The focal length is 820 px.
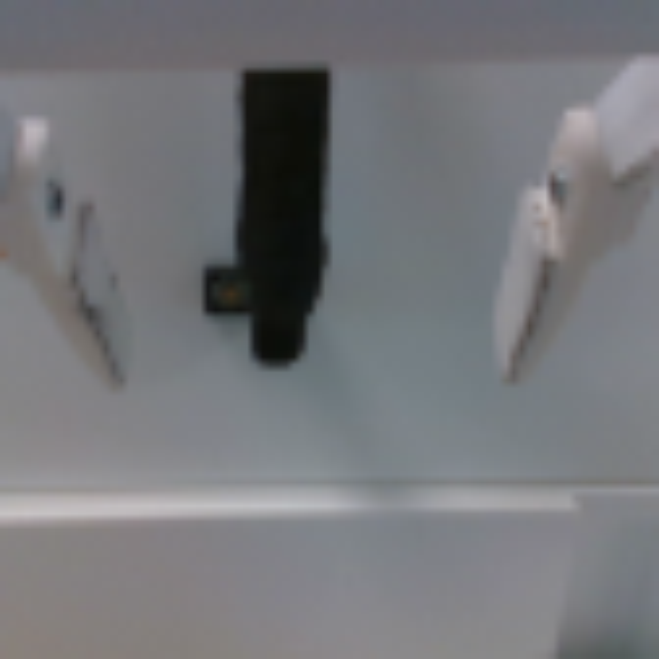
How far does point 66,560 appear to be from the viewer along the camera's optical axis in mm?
365

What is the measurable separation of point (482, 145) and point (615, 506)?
0.189 m

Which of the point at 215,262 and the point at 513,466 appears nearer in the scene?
the point at 215,262

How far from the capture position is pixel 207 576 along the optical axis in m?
0.375

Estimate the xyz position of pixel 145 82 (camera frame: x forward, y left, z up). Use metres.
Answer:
(0.318, 0.074, 0.095)

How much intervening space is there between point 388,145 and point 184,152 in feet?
0.269

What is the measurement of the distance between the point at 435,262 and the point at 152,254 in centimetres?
11.9

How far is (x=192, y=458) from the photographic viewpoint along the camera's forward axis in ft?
1.223

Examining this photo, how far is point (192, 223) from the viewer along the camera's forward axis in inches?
13.30

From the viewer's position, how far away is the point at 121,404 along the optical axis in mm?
360

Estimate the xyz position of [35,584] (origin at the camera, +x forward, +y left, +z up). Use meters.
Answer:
(0.367, 0.133, -0.112)

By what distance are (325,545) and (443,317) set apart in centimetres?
11.7

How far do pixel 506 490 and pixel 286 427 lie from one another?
0.110 metres

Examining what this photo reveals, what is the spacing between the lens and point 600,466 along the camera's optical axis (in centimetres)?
39.6

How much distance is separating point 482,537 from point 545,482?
0.041 metres

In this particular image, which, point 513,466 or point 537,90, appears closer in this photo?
point 537,90

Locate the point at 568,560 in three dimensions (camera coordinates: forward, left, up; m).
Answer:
(0.394, -0.110, -0.110)

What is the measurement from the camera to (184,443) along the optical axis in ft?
1.213

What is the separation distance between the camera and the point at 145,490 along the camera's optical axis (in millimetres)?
374

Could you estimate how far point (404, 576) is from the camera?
0.387 metres
